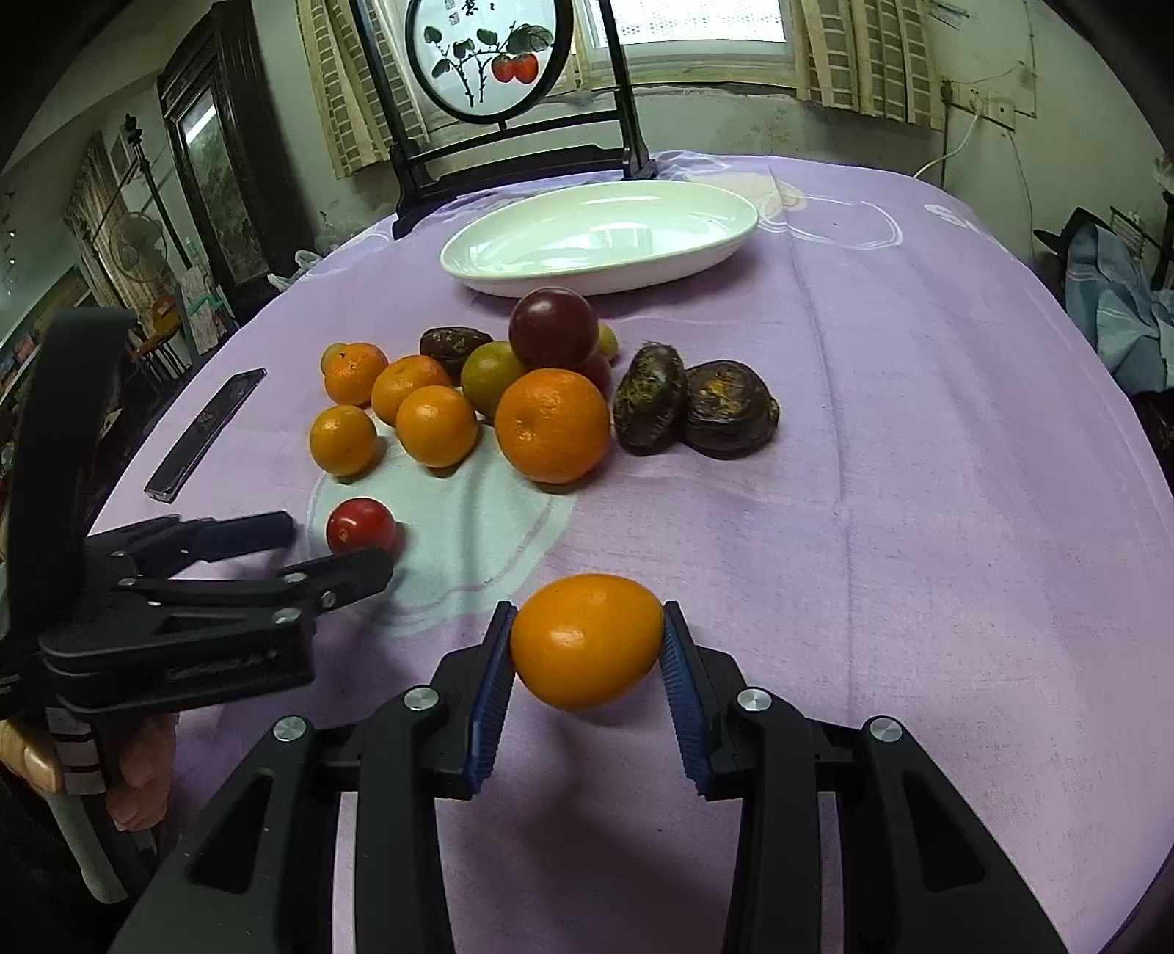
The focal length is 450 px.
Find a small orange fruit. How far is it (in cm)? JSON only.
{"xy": [587, 640], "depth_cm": 9.7}
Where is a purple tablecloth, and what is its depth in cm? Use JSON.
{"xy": [917, 477], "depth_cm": 15.1}
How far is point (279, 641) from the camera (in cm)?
8.8
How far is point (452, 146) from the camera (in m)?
0.470
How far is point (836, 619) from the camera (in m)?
0.128
